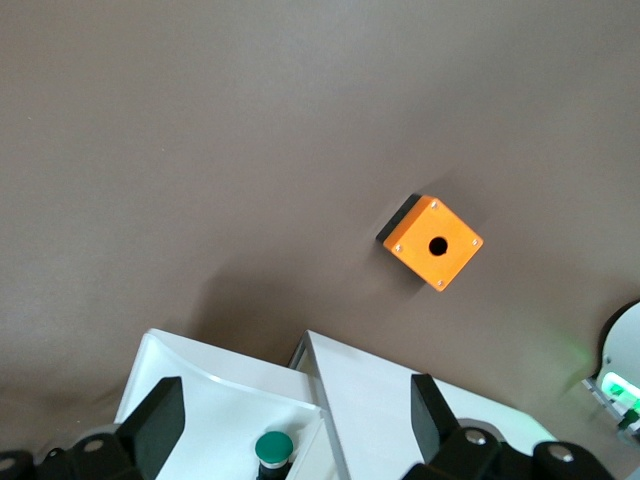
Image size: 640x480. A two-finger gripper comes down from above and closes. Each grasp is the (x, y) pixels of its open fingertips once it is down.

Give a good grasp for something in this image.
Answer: [[395, 263], [450, 207]]

